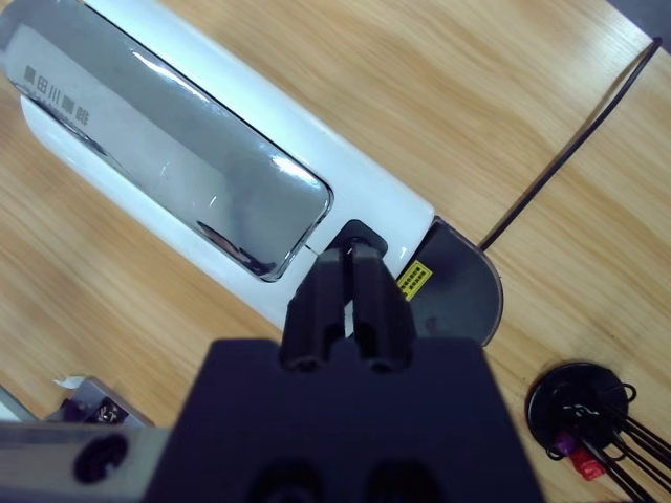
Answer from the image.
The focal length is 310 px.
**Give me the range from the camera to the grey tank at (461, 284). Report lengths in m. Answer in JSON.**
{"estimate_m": 0.179}

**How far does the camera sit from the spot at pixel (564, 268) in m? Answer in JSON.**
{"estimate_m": 0.335}

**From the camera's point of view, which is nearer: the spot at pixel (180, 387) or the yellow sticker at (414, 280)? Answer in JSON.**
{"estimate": "yellow sticker at (414, 280)"}

